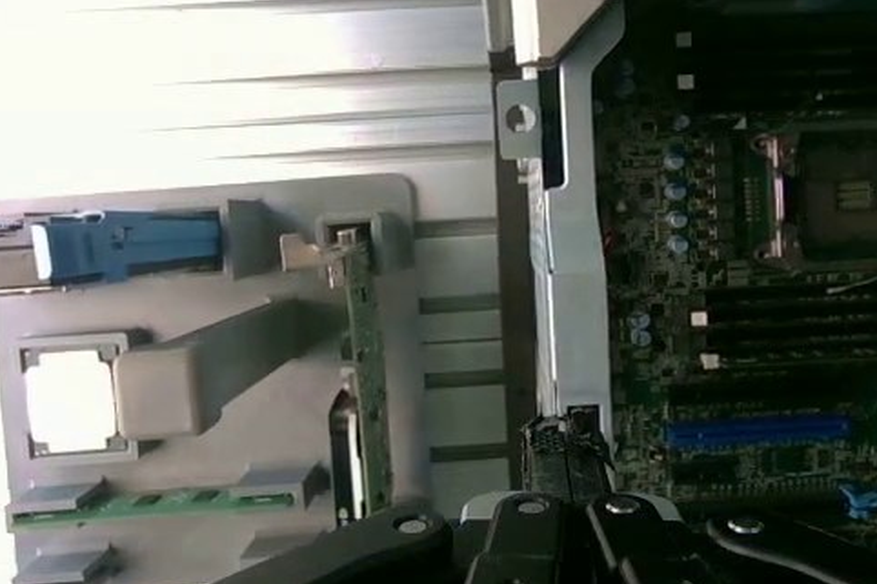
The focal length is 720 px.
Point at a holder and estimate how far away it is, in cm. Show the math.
Location: (246, 239)
Edges: (3, 402), (420, 371)
Size in the image = √((420 − 3)² + (402 − 371)²) = 418 px
Actual size ≈ 21.5 cm
Depth = focal length × actual size ÷ size in the image = 720 × 21.5 ÷ 418 = 37.0 cm
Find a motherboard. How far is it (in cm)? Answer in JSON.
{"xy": [823, 337], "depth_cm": 36.0}
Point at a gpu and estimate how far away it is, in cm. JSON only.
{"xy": [364, 373], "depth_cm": 30.2}
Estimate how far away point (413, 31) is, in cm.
37.1
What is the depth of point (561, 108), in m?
0.224
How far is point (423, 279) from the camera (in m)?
0.376
